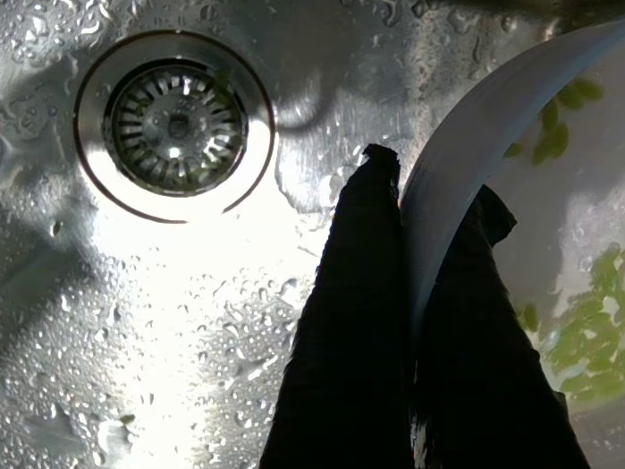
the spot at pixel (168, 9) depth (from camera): 33.5 centimetres
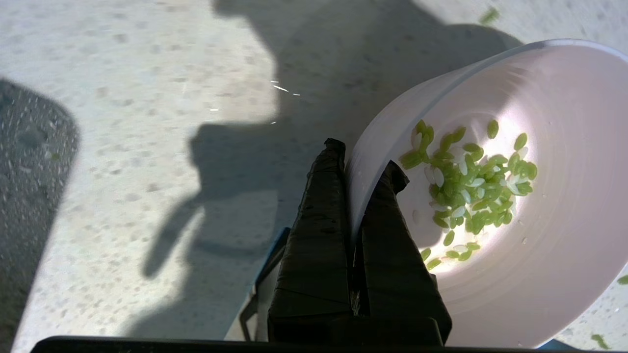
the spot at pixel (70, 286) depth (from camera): 16.1 centimetres
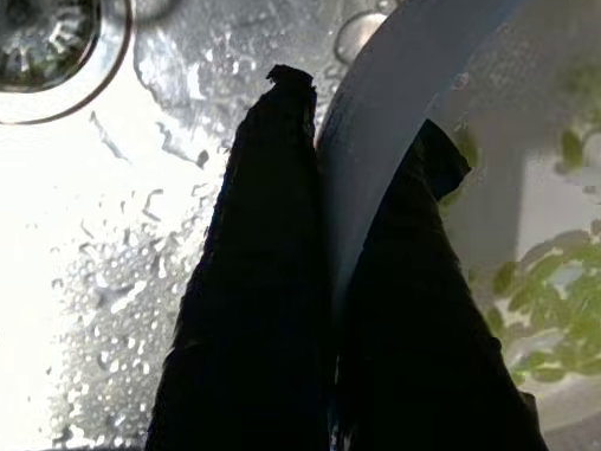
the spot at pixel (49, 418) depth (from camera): 47.1 centimetres
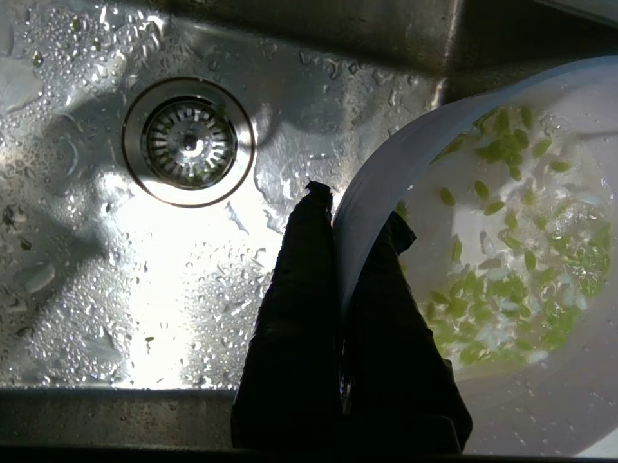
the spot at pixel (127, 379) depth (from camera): 43.5 centimetres
